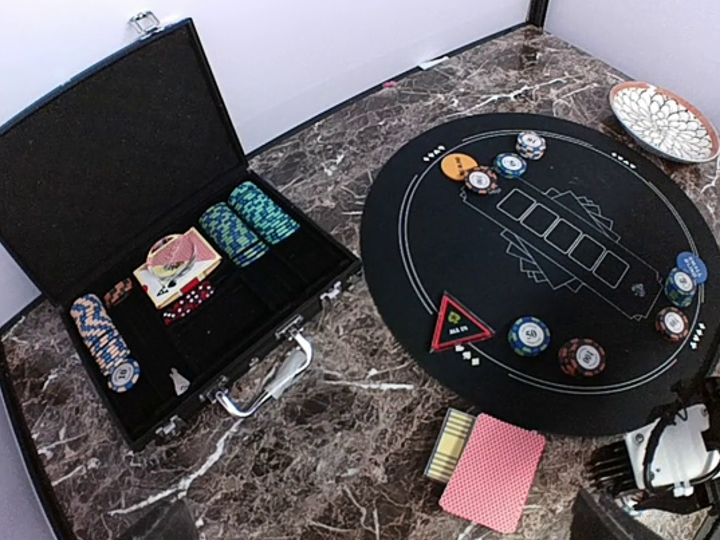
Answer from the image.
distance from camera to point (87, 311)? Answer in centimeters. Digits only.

44.1

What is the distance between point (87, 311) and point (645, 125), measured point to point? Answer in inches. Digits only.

33.0

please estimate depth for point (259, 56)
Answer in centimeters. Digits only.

54.6

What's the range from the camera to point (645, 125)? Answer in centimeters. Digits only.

63.2

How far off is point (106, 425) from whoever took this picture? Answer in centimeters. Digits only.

41.1

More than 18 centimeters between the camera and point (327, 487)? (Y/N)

Y

